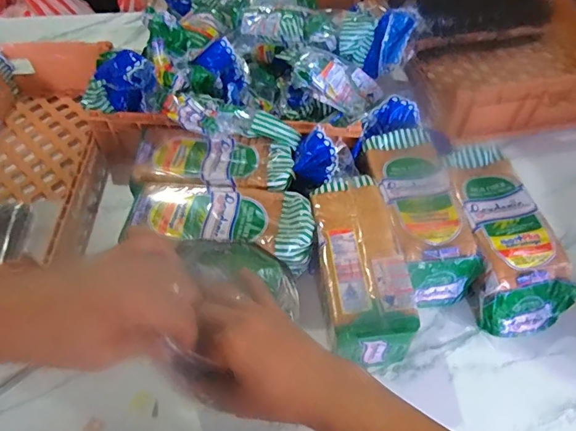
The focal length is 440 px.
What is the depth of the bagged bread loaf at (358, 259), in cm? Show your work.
Edge pixels: (338, 177), (385, 366)
True size ≈ 29.4 cm
Apparent size = sqrt((385 - 338)^2 + (366 - 177)^2) = 195 px
Depth = focal length * true size / apparent size = 440 * 29.4 / 195 = 66.3 cm
